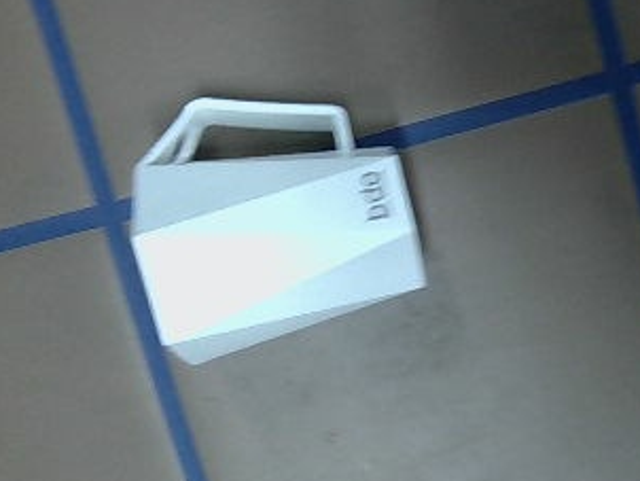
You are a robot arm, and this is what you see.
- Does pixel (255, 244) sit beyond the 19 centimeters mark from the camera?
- yes
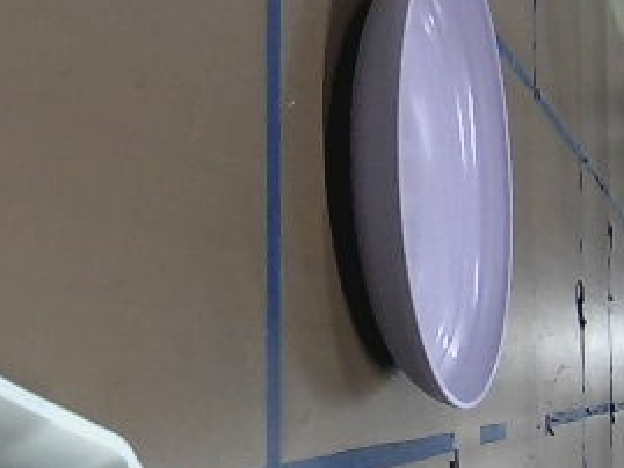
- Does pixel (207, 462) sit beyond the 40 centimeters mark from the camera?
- no
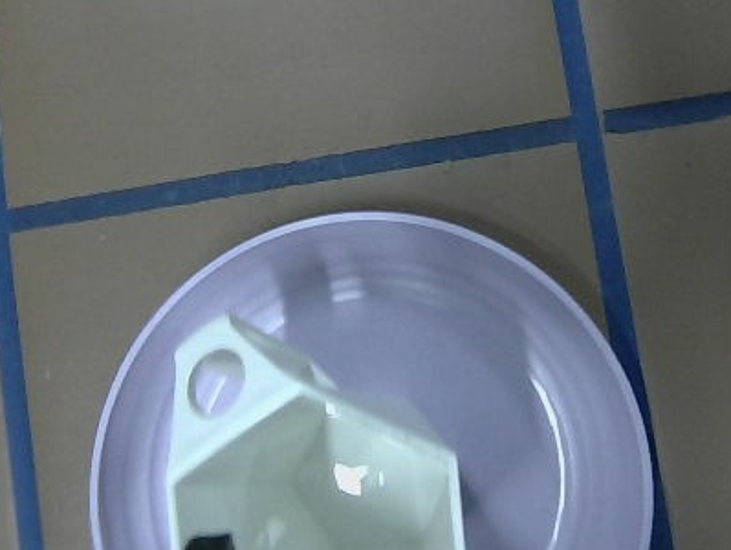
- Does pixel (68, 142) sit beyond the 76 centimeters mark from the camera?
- no
